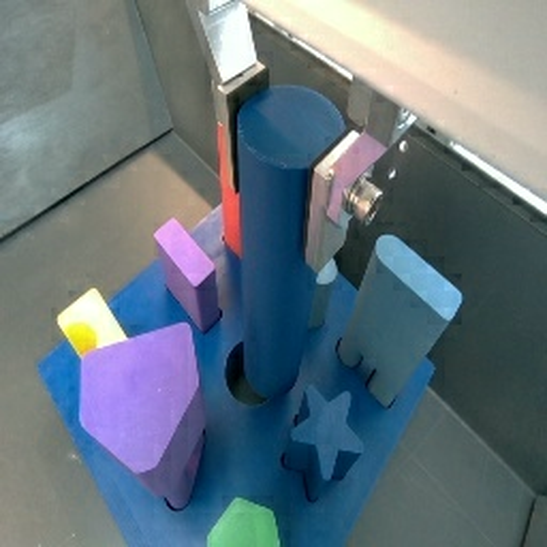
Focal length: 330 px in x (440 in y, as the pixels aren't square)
Please tell me the depth of the spot at pixel (424, 332) as seen from the camera. I need it in cm.
19.5
Check the photo: how much farther is the spot at pixel (334, 321) than the spot at pixel (334, 513)? I need it in cm.
6.8
How far would I have to move to get from the spot at pixel (334, 321) to the spot at pixel (272, 345) in a straight line? I need it in cm.
11.6
Distance of the spot at pixel (20, 509) from the lens? I need it in cm.
25.7
Let me know the depth of the spot at pixel (28, 462). I need it in cm.
27.2
what depth is the spot at pixel (272, 345) at
I need it in cm.
19.0
Where along the depth axis is the spot at pixel (176, 253), counting from the camera? I need it in cm.
25.2
